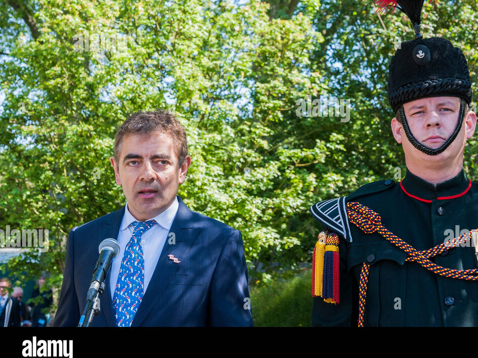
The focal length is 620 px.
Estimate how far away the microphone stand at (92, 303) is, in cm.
202.3
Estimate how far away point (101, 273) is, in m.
2.17
